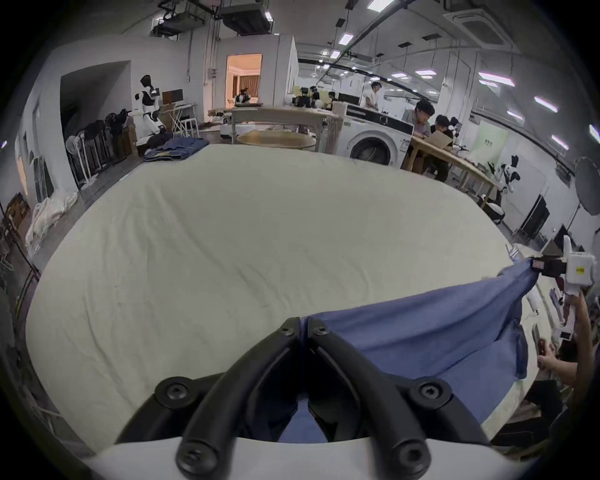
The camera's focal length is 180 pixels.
Quick one: depth of the spot at <232, 276>, in mm? -> 255 mm
distance camera the spot at <273, 310>
Use mm. -> 229 mm
How far does the spot at <233, 162> lie from the point of view of this shot, in mm? -> 578 mm
Depth reading at the spot at <418, 115>, in mm? -> 1423 mm
Please report the distance between the lens and the spot at <427, 264>. Use mm. -> 331 mm
Which is further into the scene, the spot at <381, 355> or the spot at <441, 134>? -> The spot at <441, 134>
